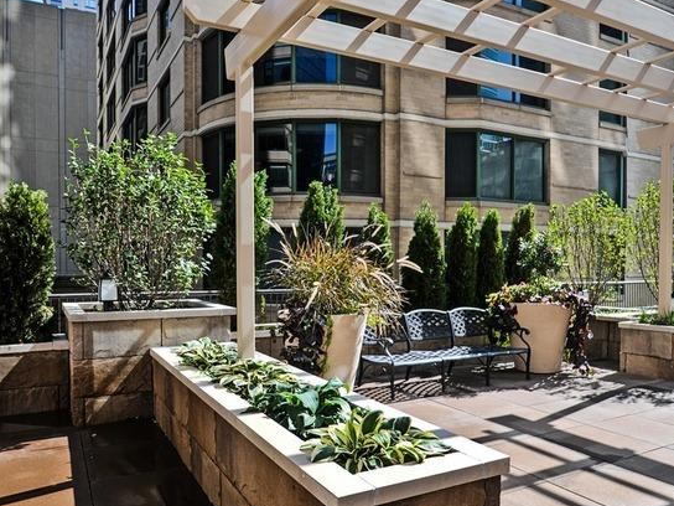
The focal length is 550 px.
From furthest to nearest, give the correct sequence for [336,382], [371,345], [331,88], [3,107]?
[3,107], [331,88], [371,345], [336,382]

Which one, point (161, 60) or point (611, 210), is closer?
point (611, 210)

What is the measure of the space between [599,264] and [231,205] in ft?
19.8

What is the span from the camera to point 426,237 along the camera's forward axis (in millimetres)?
10132

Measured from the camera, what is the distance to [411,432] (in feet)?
8.35

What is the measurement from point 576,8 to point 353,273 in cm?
285

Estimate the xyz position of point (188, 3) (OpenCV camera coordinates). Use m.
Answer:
(-1.09, -1.85, 4.05)

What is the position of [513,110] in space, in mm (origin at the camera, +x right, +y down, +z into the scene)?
(4552, -3664, 14486)

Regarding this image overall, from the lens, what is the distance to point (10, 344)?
5415mm

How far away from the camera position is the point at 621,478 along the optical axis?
12.3ft

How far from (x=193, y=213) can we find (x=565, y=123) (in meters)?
12.8

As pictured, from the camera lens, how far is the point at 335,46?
495 cm

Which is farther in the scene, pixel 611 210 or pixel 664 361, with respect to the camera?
pixel 611 210

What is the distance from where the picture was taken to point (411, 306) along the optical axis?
9.66 meters

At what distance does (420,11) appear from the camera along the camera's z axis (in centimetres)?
469

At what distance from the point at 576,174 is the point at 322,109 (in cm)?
764

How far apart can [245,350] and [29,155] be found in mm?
15449

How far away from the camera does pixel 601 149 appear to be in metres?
16.5

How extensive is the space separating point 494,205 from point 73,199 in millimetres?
10998

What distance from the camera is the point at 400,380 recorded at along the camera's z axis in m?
6.77

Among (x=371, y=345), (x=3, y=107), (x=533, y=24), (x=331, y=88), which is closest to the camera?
(x=533, y=24)

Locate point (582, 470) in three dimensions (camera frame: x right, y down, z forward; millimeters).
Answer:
(1697, 1503, 3898)

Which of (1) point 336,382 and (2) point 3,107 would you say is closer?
(1) point 336,382
